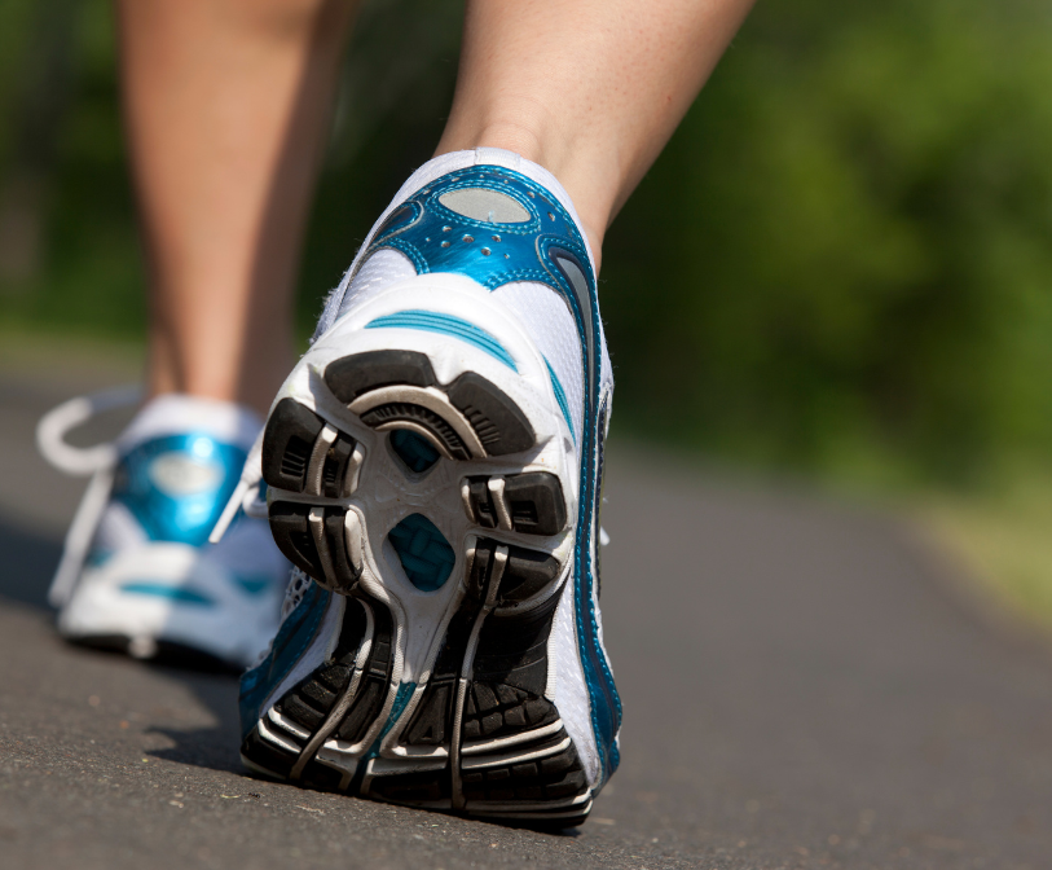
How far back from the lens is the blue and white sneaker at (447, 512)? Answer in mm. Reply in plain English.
I'd say 452 mm.
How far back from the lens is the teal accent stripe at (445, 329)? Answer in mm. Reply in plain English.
I'd say 429 mm.
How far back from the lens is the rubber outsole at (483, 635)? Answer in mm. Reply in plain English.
I'd say 463 mm.
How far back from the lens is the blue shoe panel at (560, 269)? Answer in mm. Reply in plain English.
I'd say 470 mm.
